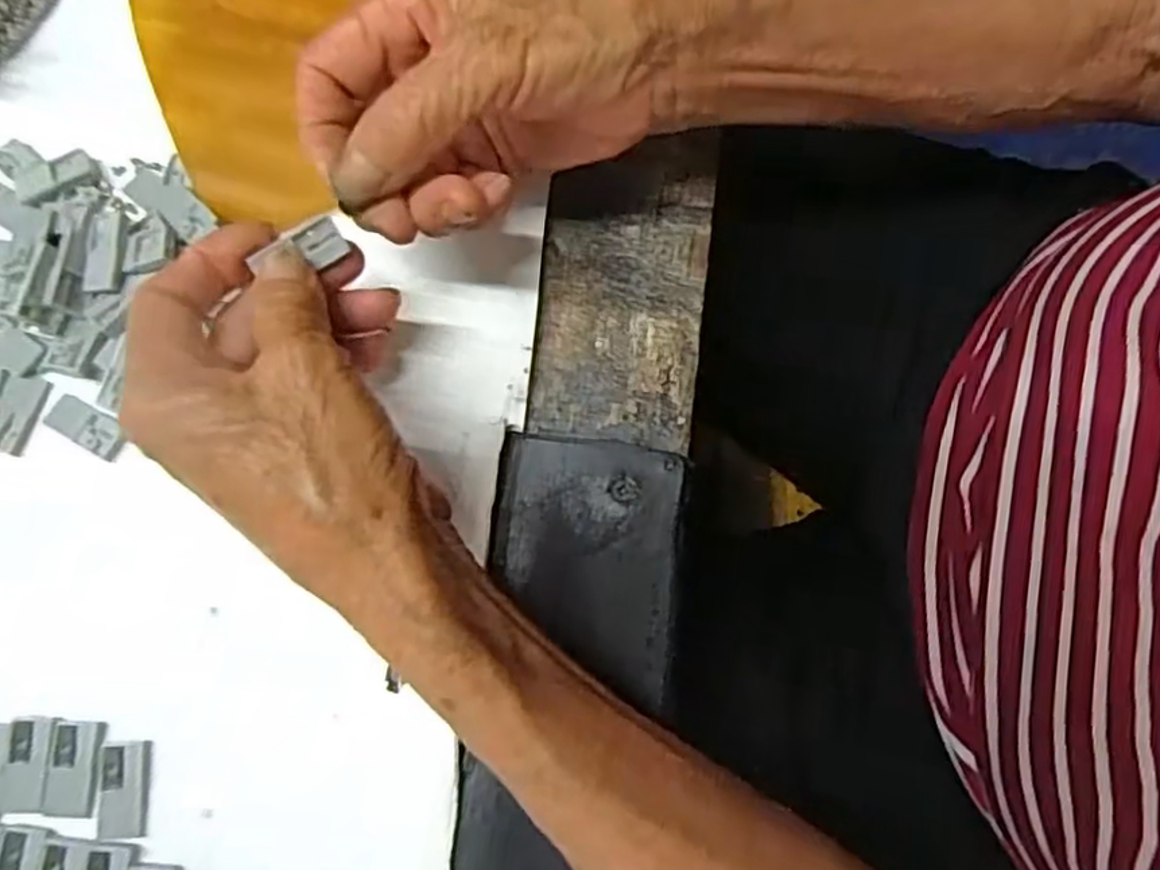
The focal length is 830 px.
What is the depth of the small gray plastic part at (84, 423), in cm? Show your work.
Opposite edges: (52, 407), (124, 447)
True span ~ 2.8 cm
Apparent span = sqrt((124 - 52)**2 + (447 - 407)**2) = 82 px
Depth = focal length * true span / apparent span = 830 * 2.8 / 82 = 28.3 cm
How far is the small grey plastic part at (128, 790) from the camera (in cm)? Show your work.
Opposite edges: (127, 742), (120, 839)
True span ~ 3.0 cm
Apparent span = sqrt((127 - 120)**2 + (839 - 742)**2) = 97 px
Depth = focal length * true span / apparent span = 830 * 3.0 / 97 = 25.7 cm
